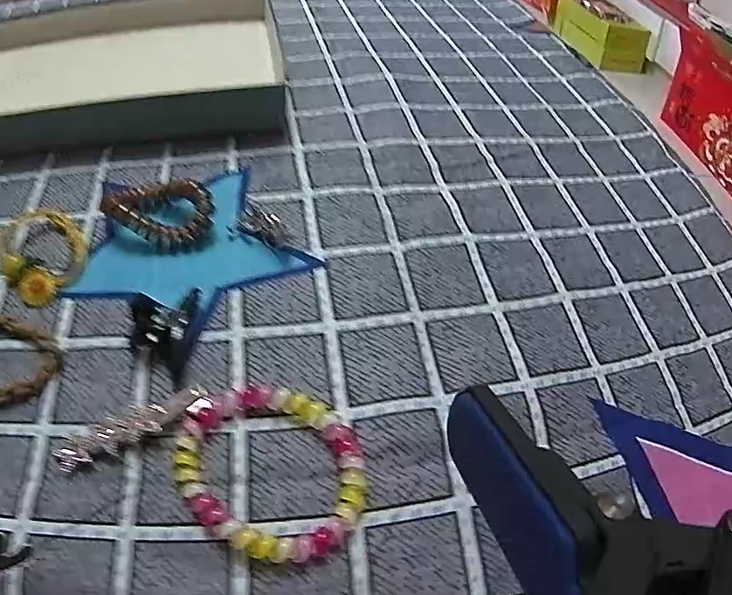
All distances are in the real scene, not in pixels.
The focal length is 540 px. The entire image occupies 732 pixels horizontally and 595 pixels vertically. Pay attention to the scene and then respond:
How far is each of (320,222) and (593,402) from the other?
15.9 cm

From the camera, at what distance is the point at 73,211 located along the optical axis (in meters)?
0.259

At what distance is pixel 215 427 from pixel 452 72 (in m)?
0.327

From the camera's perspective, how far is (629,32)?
5.411 feet

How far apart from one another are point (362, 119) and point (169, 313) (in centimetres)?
19.6

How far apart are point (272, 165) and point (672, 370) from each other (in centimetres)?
24.4

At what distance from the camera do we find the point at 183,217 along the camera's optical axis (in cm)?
26.3

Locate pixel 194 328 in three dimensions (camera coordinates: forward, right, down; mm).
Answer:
(220, -72, 14)

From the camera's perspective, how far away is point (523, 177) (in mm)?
314

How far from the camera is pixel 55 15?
0.388 meters

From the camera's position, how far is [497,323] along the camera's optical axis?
24.1 cm

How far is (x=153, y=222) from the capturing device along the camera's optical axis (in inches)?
9.57

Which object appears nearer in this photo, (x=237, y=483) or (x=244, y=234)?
(x=237, y=483)

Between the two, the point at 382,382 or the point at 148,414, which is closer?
the point at 148,414

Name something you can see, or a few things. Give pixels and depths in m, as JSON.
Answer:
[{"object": "empty tray", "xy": [93, 119], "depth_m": 0.279}]

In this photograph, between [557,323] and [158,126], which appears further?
[158,126]

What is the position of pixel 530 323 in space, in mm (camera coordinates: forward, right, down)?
(243, 77, 13)

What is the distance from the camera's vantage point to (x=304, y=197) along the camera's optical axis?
0.926 ft
